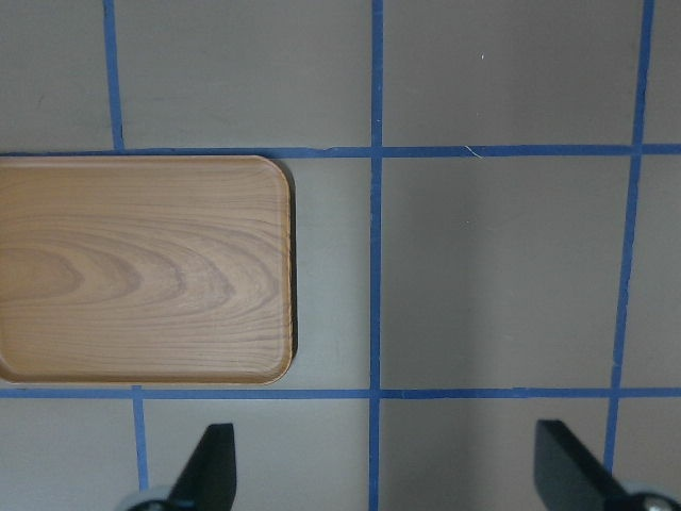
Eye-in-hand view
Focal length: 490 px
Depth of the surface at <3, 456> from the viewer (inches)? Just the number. 20.3
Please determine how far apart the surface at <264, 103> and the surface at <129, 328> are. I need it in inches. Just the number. 10.1
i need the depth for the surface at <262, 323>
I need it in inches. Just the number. 19.1
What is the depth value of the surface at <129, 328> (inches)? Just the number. 19.3
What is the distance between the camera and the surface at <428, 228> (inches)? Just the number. 18.6
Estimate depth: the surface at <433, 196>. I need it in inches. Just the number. 18.4
